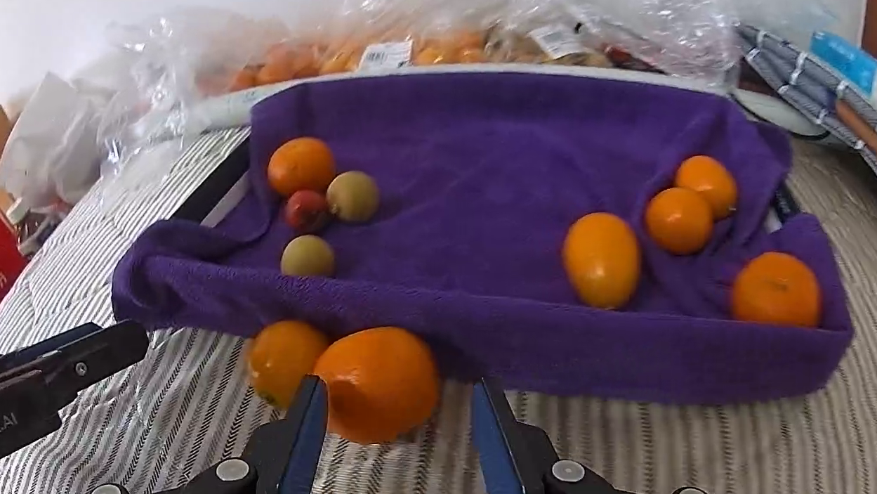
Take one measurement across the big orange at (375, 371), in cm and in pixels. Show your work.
Actual size ≈ 3.6 cm
Endpoints: (364, 330), (393, 439)
Apparent size = sqrt((393 - 364)^2 + (439 - 330)^2) = 113 px
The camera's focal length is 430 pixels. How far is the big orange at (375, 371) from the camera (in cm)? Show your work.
Distance from the camera = focal length * actual size / apparent size = 430 * 3.6 / 113 = 13.7 cm
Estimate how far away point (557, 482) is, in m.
0.073
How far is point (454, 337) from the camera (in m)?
0.143
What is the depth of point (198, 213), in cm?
23.7
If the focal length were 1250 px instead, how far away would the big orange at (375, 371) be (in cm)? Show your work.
Distance from the camera = focal length * actual size / apparent size = 1250 * 3.6 / 113 = 39.8 cm
